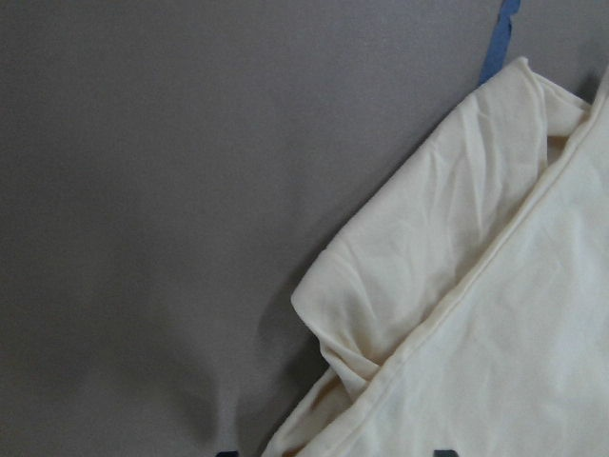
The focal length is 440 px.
less depth (the point at <165, 261> vs the point at <440, 221>) ... the point at <165, 261>
the point at <317, 373> depth (from camera) ... 6.8 inches
the point at <526, 16>-the point at <276, 91> closer to camera ... the point at <276, 91>
camera-to-point at <101, 345> distance ... 5.8 inches
the point at <403, 331> camera distance ... 6.6 inches
